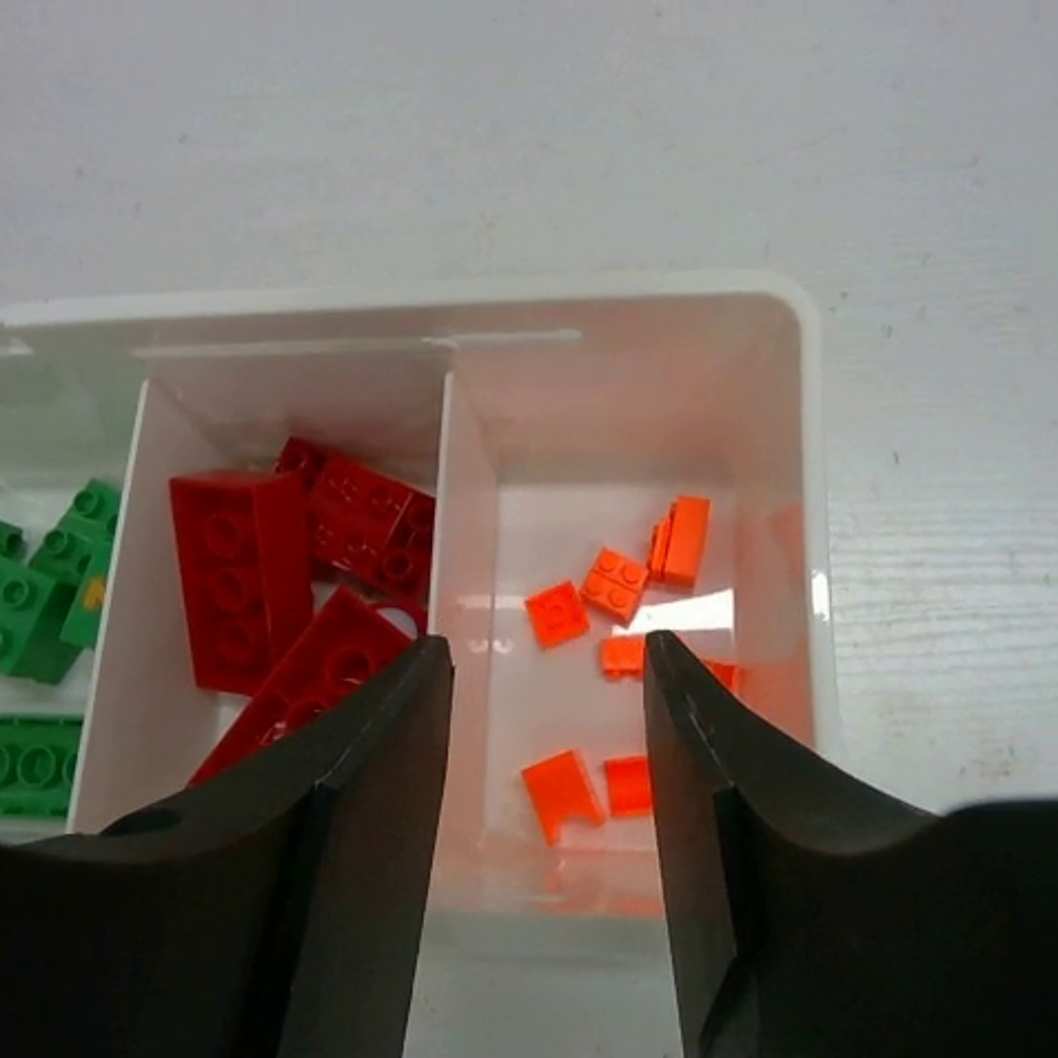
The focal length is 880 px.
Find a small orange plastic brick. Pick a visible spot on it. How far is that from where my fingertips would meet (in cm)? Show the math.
Where the fingertips would meet: pixel (545, 652), depth ≈ 14.9 cm
Small orange plastic brick: pixel (560, 788), depth ≈ 24.7 cm
Forward = object depth - fingertip depth = 24.7 - 14.9 = 9.8 cm
Right of the fingertips ≈ 0.1 cm
Down from the fingertips ≈ 5.1 cm
Total distance = sqrt(forward^2 + right^2 + down^2) = sqrt(9.8^2 + 0.1^2 + 5.1^2) = 11.0 cm
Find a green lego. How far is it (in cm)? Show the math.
Position in the image: (7, 766)
Edges: (7, 814), (9, 717)
Size in the image = sqrt((9 - 7)^2 + (814 - 717)^2) = 97 px
Physical size ≈ 3.0 cm
Depth = focal length * physical size / size in the image = 880 * 3.0 / 97 = 27.2 cm
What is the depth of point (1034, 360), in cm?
27.8
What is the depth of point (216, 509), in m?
0.244
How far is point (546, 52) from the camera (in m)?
0.333
